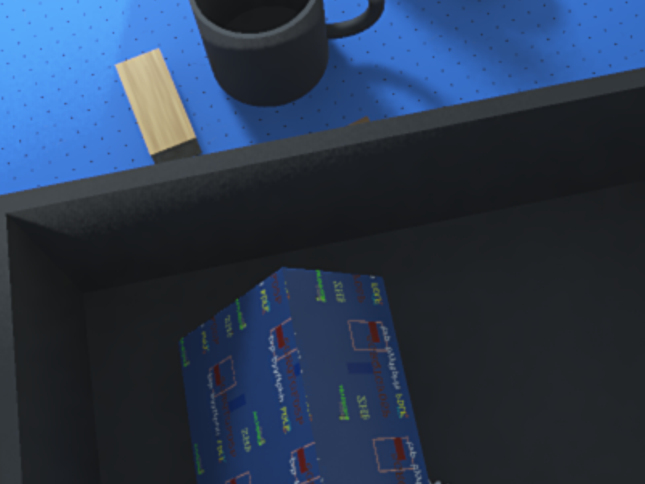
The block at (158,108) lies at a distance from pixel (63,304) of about 138 mm.
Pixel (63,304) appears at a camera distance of 496 mm.
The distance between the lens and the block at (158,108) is 563 mm.
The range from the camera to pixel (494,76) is 579 mm.
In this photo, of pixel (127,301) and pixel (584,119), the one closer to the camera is pixel (584,119).
